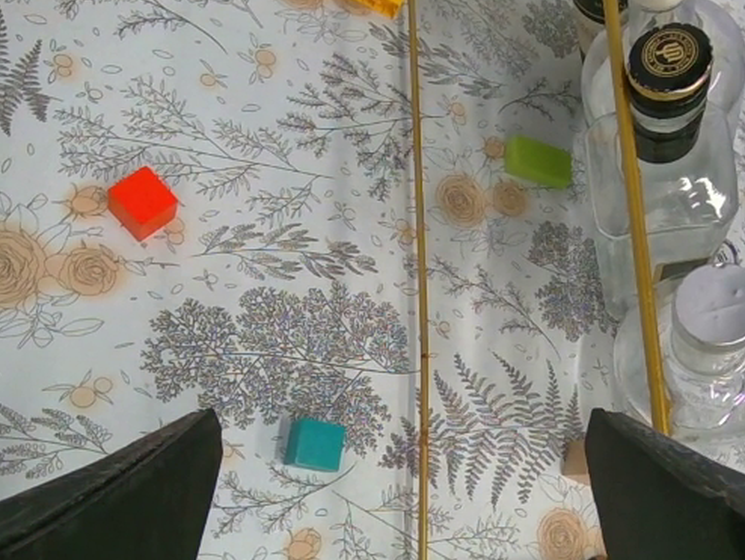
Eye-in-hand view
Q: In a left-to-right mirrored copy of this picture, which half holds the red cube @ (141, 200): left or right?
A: right
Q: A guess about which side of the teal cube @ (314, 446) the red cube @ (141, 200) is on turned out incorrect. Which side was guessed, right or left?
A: right
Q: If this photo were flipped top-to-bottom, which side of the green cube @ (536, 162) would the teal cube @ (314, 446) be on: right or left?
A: left
